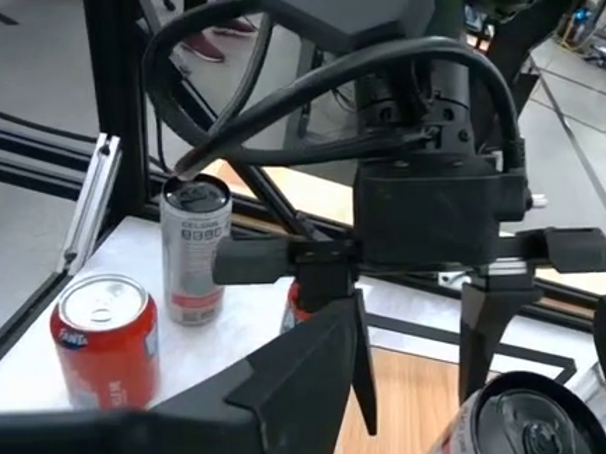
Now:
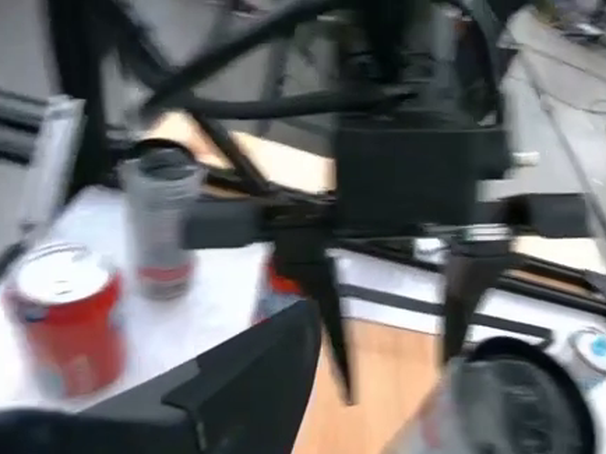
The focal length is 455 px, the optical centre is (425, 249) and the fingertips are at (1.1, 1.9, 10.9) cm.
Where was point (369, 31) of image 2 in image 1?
[395, 85]
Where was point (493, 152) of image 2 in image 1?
[508, 196]
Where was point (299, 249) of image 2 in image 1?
[325, 284]
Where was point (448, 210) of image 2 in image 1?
[466, 250]
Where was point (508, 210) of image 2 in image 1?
[528, 244]
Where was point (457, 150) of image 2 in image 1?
[473, 195]
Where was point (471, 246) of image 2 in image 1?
[490, 280]
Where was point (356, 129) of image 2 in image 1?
[375, 178]
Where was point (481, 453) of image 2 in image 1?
out of view
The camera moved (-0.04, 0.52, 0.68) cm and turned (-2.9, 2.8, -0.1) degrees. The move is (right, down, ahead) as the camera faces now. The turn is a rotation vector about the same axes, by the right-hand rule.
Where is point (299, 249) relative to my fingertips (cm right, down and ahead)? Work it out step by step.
In image 1: (325, 284)
Lens distortion: small
With the camera's turn undone = (325, 284) rotated by (2.9, -2.8, 0.1) degrees = (302, 261)
Parallax in y = 261 - 249 = 12 px
Pixels from centre = 261 - 249 = 12 px
Depth = (focal length · move down - pixels from centre · move ahead) / parallax = (455 · 0.52 - 12 · 0.68) / 12 = (236.6 - 8.16) / 12 = 228.44 / 12 = 19.0 cm
Right of the camera = (x - centre x) · depth / focal length = (299 - 425) · 19.0 / 455 = -5.3 cm
Down from the camera = (y - centre y) · depth / focal length = (249 - 249) · 19.0 / 455 = 0.0 cm
From the fingertips = (right, down, depth) - fingertips = (-5.3, 0.0, 19.0) - (1.1, 1.9, 10.9) = (-6.4, -1.9, 8.1) cm
If I closed now, would that point be between the fingertips? no
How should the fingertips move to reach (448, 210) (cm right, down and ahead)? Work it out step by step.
In image 1: (466, 250)
Lens distortion: small
With the camera's turn undone = (466, 250) rotated by (2.9, -2.8, 0.1) degrees = (444, 227)
Parallax in y = 227 - 210 = 17 px
Pixels from centre = 227 - 249 = -22 px
Depth = (focal length · move down - pixels from centre · move ahead) / parallax = (455 · 0.52 - (-22) · 0.68) / 17 = (236.6 - (-14.96)) / 17 = 251.56 / 17 = 14.8 cm
Right of the camera = (x - centre x) · depth / focal length = (448 - 425) · 14.8 / 455 = 0.7 cm
Down from the camera = (y - centre y) · depth / focal length = (210 - 249) · 14.8 / 455 = -1.3 cm
From the fingertips = (right, down, depth) - fingertips = (0.7, -1.3, 14.8) - (1.1, 1.9, 10.9) = (-0.4, -3.2, 3.9) cm
If I closed now, would that point be between the fingertips? no
